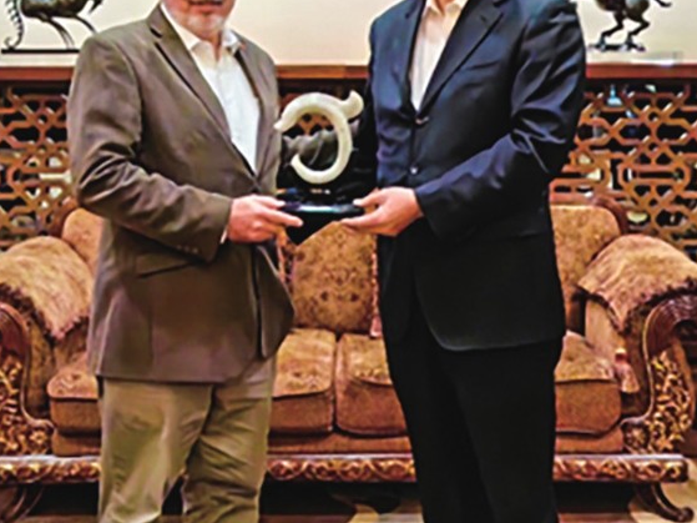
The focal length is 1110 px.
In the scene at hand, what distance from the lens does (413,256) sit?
2006 millimetres

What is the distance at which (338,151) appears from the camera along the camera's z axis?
85.2 inches

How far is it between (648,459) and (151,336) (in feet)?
6.01

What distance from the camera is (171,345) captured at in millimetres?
2042

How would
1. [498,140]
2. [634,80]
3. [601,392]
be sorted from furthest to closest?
[634,80] → [601,392] → [498,140]

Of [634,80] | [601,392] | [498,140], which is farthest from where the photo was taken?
[634,80]

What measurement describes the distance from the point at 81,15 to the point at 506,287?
285 centimetres

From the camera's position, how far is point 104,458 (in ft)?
6.92

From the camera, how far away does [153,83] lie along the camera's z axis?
2032 mm

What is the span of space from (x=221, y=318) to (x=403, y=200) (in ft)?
1.40

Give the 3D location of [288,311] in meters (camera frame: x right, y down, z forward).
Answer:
(-0.12, 0.10, 2.23)

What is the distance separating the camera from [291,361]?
11.2 feet

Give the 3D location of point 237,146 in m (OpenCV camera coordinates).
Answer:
(-0.21, -0.22, 2.12)

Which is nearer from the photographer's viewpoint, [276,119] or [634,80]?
[276,119]

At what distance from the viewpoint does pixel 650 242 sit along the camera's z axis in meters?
3.77

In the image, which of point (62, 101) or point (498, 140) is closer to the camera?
point (498, 140)

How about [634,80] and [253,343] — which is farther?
[634,80]

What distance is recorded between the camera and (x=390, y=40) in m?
2.09

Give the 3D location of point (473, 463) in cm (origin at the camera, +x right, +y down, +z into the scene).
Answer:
(24, 38, 212)

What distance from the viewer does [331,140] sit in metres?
2.19

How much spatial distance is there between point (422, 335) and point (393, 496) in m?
1.60

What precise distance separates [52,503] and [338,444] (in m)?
0.93

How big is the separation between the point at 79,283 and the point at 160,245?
172 cm
